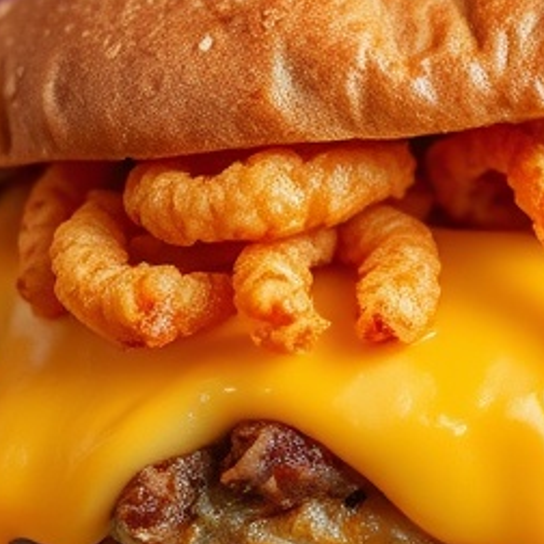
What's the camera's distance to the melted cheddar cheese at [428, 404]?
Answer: about 39.6 centimetres
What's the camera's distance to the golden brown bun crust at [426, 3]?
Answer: about 40.8 centimetres
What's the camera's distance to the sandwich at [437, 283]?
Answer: about 40.3 centimetres
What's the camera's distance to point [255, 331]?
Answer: about 39.4 centimetres
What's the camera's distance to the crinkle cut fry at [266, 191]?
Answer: about 39.7 centimetres
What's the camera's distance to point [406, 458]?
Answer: about 39.4 centimetres
